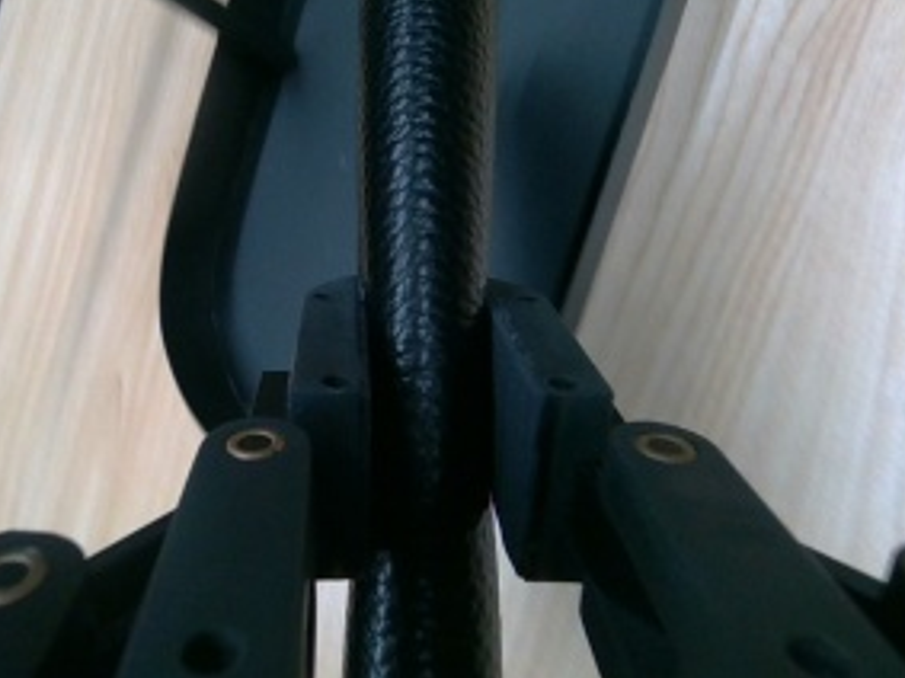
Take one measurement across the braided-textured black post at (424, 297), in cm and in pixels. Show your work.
Real size ≈ 1.6 cm
Edges: (366, 297), (481, 297)
Size in the image = 481 − 366 = 115 px
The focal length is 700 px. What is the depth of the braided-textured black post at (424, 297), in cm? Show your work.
Distance from the camera = focal length × real size / size in the image = 700 × 1.6 / 115 = 9.7 cm
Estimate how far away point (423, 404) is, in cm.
9.3
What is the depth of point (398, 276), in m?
0.10
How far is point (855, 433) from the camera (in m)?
0.18
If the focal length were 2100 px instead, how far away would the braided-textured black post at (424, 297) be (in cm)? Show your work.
Distance from the camera = focal length × real size / size in the image = 2100 × 1.6 / 115 = 29.2 cm
